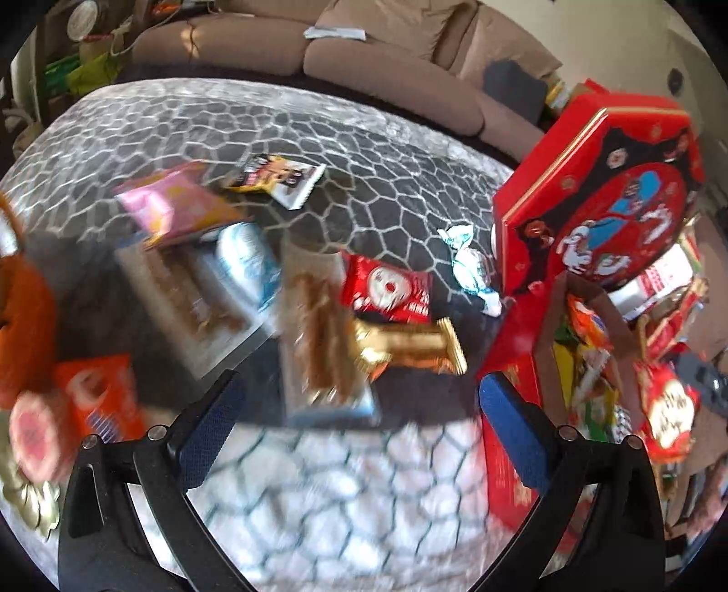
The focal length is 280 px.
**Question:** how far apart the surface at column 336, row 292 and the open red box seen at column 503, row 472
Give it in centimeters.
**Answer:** Roughly 16.4 cm.

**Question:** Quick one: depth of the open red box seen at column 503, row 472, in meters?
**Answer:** I'd estimate 0.142 m.

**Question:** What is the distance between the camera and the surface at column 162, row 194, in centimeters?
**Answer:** The depth is 12.7 cm.

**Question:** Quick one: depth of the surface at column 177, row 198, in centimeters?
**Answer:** The camera is 13.2 cm from the surface at column 177, row 198.

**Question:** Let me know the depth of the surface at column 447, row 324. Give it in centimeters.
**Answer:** I'd say 18.9 cm.

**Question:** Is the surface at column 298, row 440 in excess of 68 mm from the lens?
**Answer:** Yes

